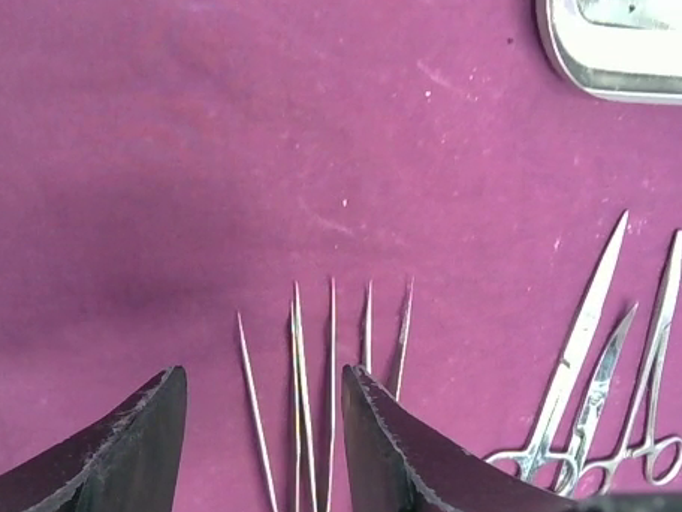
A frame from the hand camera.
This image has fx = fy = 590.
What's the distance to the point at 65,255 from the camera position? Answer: Its depth is about 159 millimeters.
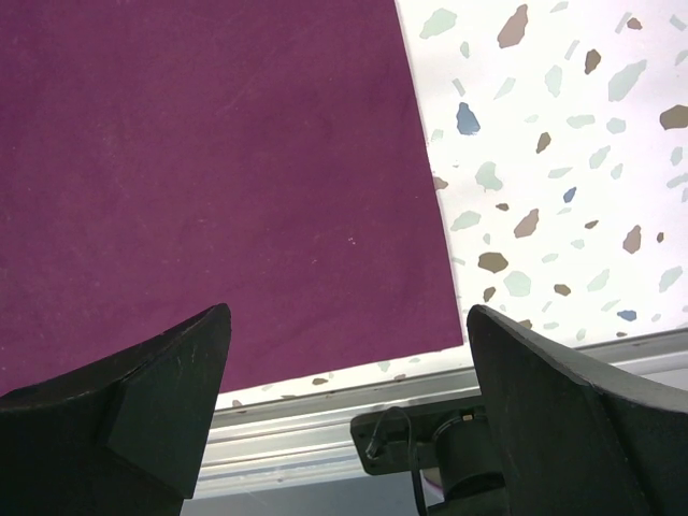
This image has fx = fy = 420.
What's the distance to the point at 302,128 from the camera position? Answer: Its depth is about 256 millimeters.
